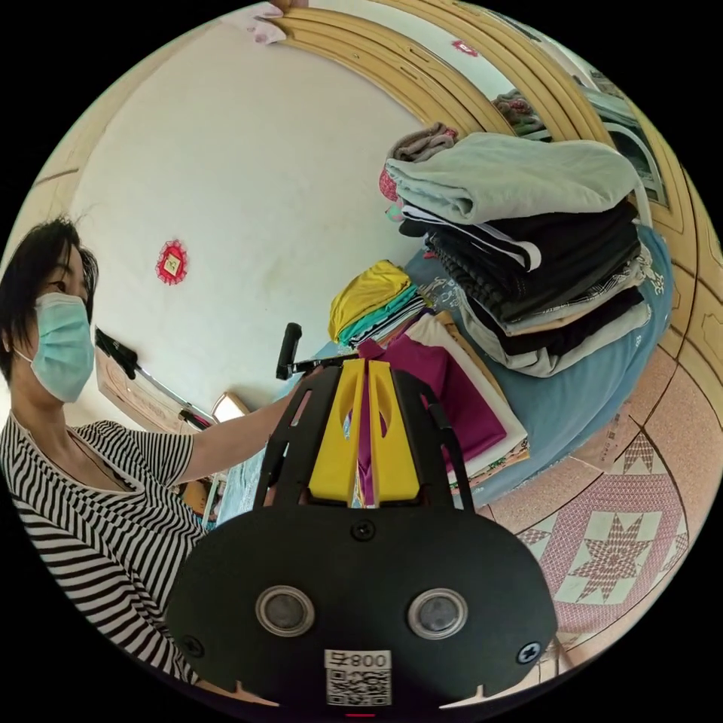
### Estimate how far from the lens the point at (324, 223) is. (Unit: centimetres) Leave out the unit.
113.1

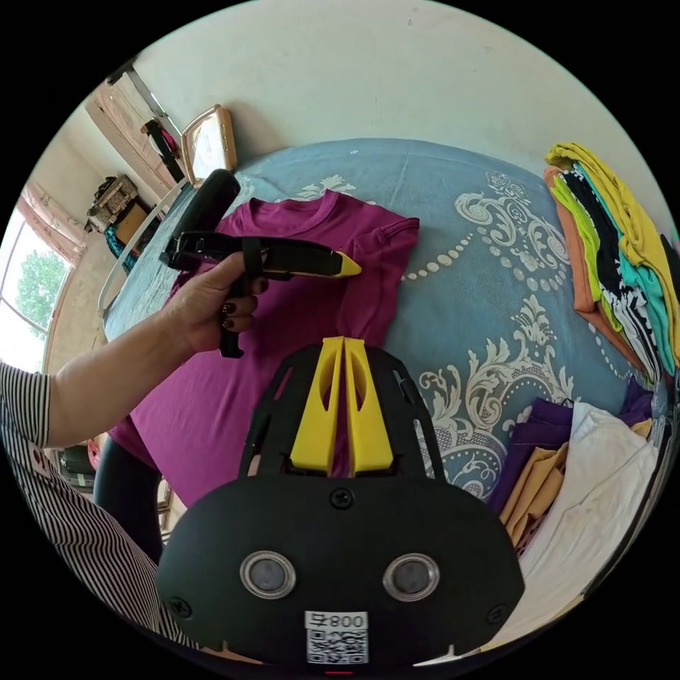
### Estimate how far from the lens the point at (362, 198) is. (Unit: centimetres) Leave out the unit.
38.1

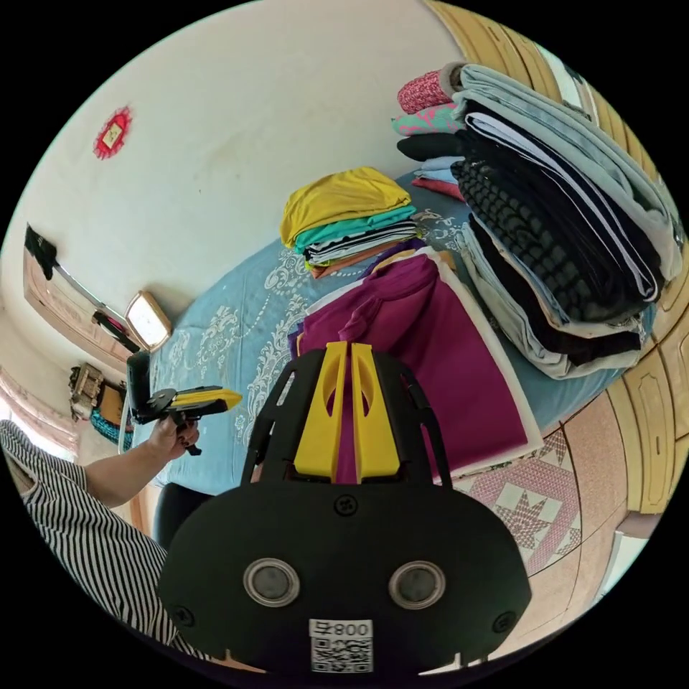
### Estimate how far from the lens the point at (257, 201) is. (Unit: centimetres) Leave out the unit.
78.7

